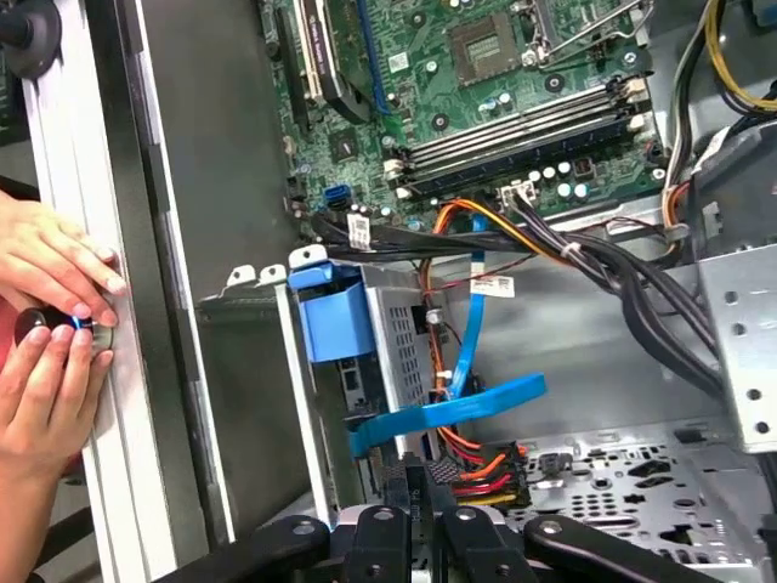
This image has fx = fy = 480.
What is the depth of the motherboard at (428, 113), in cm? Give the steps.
Actual size ≈ 25.5 cm
Opposite edges: (280, 116), (650, 109)
Size in pixels = √((650 − 280)² + (116 − 109)²) = 370 px
Depth = focal length × actual size / size in pixels = 480 × 25.5 / 370 = 33.1 cm
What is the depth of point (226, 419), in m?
0.242
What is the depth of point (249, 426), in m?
0.257
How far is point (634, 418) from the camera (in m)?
0.305
